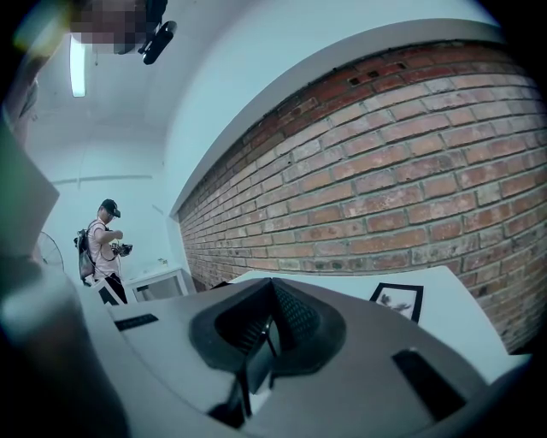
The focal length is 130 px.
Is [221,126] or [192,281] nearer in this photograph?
[221,126]

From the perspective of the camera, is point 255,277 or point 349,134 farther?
point 255,277

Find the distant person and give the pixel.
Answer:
(105,244)

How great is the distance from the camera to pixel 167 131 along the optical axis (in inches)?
65.61

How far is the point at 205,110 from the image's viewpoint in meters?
0.608

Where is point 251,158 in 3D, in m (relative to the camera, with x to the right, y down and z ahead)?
(-0.112, -0.285, 0.590)

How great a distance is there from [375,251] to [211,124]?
2.946 ft

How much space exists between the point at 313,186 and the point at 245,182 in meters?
0.357

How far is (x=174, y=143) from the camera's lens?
3.799ft

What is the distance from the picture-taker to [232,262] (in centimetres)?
79.0

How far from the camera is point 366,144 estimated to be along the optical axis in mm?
299

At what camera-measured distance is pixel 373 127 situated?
0.905 feet

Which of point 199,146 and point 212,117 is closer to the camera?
point 212,117

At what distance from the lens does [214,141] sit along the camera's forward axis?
54.4 cm

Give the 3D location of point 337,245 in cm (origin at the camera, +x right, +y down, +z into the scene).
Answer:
(20.2, 9.0, 39.0)

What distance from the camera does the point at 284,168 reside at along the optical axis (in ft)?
1.593

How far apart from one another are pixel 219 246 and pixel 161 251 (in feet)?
4.550

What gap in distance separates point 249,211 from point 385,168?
1.874ft
